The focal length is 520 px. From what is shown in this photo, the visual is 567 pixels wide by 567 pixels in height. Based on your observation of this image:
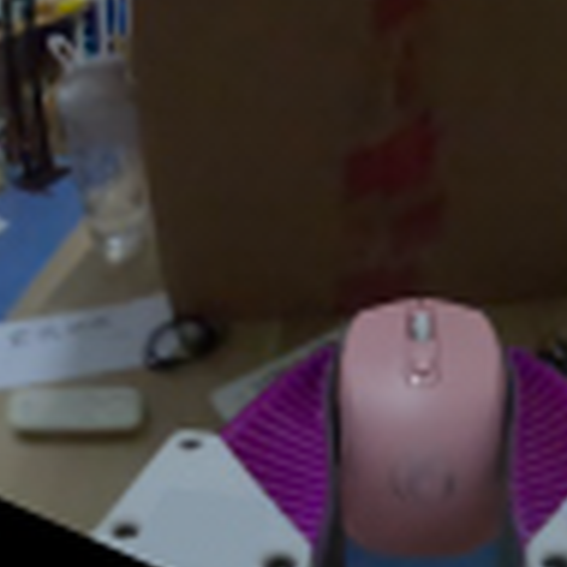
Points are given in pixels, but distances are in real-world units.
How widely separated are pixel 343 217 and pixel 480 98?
0.146m

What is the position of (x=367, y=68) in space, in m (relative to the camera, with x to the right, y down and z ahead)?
(0.057, -0.152, 0.346)

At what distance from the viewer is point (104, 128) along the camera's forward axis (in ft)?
1.583

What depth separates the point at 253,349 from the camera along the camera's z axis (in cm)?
46.1

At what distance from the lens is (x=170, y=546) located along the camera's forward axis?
0.271 feet

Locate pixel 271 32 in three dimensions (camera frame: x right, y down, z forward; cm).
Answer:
(-1.4, -17.0, 33.3)

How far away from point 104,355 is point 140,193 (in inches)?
7.56

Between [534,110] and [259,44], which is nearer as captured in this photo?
[259,44]

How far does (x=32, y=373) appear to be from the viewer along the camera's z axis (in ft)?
1.425

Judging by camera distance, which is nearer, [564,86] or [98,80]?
[564,86]

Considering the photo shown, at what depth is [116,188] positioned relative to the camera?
0.531m

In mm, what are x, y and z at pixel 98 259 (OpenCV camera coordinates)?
(-216, -17, 582)

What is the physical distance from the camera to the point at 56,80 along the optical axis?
2619 millimetres

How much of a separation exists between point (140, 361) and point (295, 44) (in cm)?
29.4

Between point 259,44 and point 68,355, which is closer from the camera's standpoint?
point 259,44

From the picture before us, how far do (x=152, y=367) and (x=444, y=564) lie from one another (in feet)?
0.908

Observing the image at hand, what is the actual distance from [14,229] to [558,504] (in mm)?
2353

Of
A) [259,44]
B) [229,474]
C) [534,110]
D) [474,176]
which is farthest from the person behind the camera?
[474,176]

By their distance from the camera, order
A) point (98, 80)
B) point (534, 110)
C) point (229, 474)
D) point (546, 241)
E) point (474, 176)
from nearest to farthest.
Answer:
point (229, 474) < point (534, 110) < point (474, 176) < point (546, 241) < point (98, 80)

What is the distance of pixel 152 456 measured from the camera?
0.370 meters

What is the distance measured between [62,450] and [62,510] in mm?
57

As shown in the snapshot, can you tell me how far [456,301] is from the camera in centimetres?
48.0

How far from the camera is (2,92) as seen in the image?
247.0 cm
